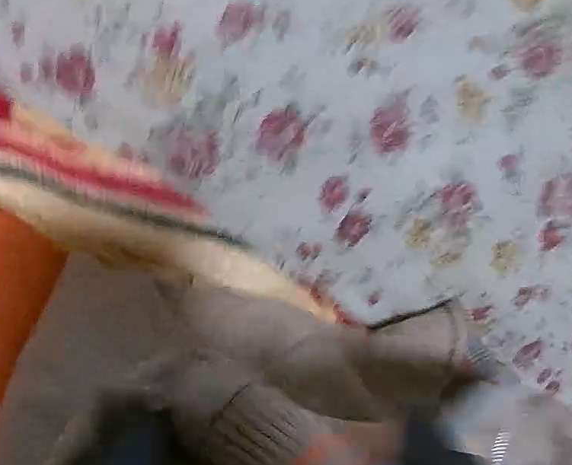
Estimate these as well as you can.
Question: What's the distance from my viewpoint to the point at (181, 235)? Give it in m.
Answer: 0.246 m.

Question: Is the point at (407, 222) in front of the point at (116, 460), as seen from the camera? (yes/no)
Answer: No.

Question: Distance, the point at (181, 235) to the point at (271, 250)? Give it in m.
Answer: 0.055 m.

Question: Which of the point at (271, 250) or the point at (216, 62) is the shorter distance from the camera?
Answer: The point at (216, 62).

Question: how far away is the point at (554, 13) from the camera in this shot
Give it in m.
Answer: 0.239 m.

